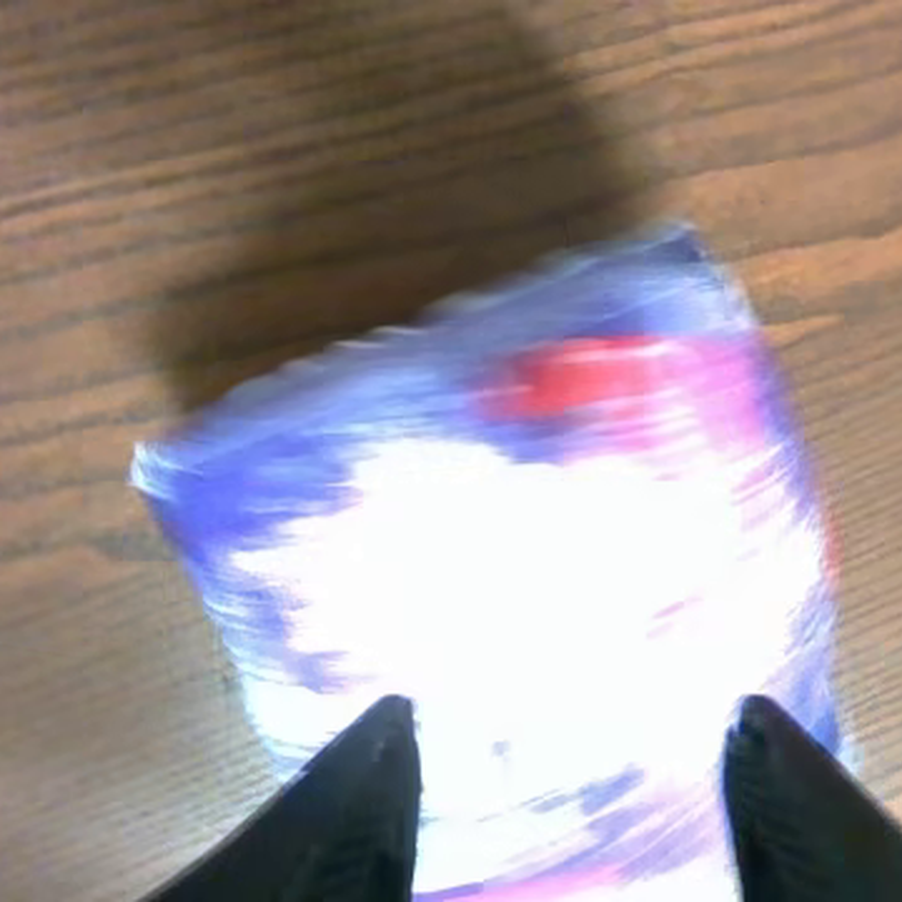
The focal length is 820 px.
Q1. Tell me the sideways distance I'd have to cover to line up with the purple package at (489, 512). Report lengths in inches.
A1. 0.6 to the left

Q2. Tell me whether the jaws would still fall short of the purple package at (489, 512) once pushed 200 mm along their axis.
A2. No.

